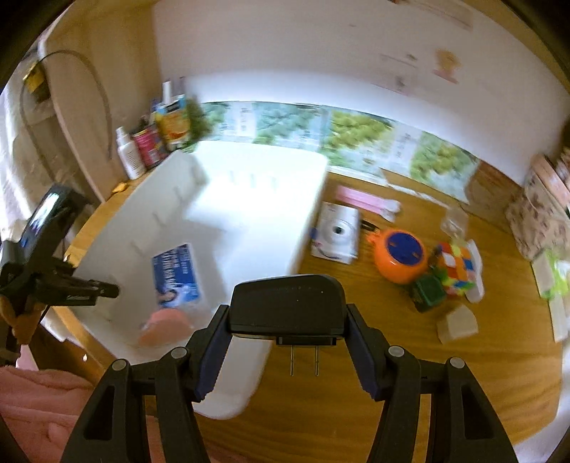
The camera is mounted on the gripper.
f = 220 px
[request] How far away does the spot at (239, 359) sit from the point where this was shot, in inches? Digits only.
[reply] 8.5
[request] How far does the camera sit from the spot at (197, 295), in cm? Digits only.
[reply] 22.1
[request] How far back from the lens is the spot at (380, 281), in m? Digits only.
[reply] 0.272
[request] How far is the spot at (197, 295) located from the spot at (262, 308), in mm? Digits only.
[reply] 151
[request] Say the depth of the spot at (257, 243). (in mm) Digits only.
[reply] 303
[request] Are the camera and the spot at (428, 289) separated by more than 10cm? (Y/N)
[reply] Y
